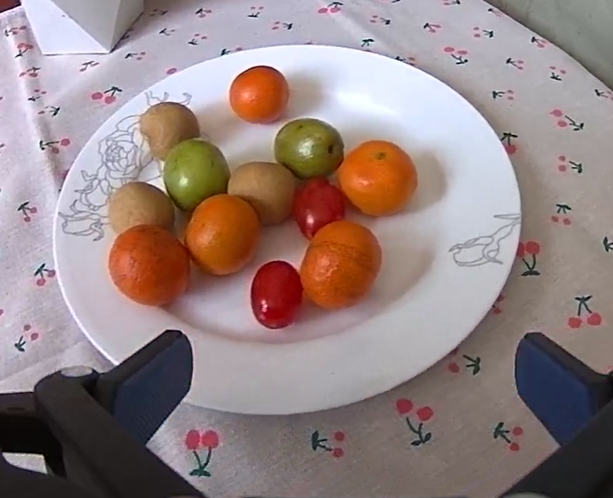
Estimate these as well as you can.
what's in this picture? a white oval plate of small round fruits on a cherry-patterned tablecloth, with a gripper's two dark jaws at the bottom.
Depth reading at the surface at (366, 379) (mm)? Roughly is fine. About 199 millimetres.
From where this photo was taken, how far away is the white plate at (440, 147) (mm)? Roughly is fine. About 267 millimetres.
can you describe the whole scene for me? a white plate with grey floral line drawings holds a mix of orange, green, red and brownish round fruits. it sits on a pale tablecloth printed with little red cherries and green leaves, with part of a white angular object at the top left. two dark gripper fingers with blue pads reach in from the bottom corners.
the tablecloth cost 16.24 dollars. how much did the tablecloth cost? 16.24 dollars
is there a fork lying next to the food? no, there's no fork in view.
